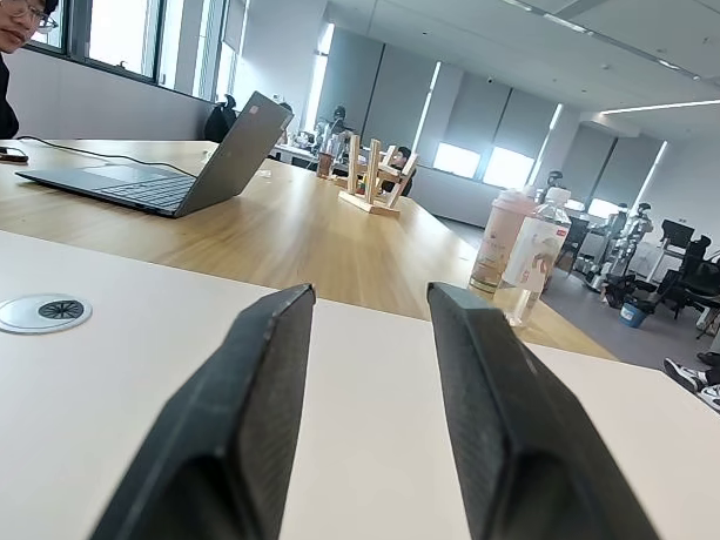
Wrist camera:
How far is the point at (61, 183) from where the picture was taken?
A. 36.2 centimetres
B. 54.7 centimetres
B
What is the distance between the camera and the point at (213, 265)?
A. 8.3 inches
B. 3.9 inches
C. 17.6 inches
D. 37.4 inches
C
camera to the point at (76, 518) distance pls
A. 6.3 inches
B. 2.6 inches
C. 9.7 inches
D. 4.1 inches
A
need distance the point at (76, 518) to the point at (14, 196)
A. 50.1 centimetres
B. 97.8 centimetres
A
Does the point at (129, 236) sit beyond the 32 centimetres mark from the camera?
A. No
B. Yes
B
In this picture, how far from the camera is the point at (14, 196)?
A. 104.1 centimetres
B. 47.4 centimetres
B
